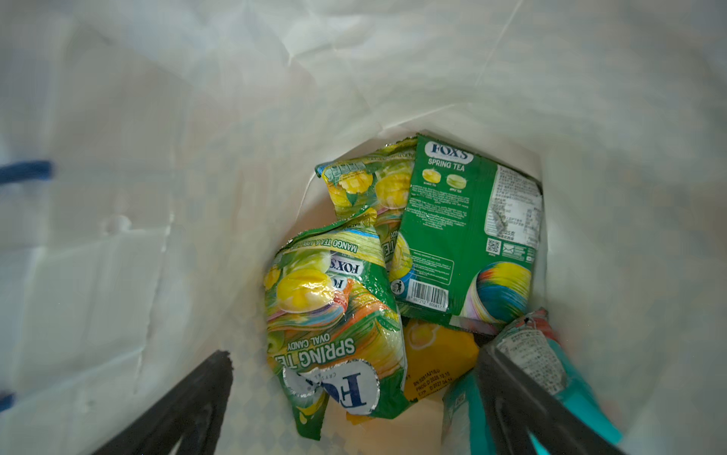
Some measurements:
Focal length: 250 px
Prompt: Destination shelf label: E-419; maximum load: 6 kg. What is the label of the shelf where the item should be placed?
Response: The item should be placed on the shelf labelled E-419.

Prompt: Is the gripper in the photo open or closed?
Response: The gripper is open.

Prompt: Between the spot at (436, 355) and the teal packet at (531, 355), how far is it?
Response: Approx. 7.1cm.

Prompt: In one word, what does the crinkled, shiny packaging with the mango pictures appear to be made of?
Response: Plastic

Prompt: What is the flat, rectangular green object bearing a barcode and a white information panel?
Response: A packet of Fox's candy

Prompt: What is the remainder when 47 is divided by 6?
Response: The remainder is 5.

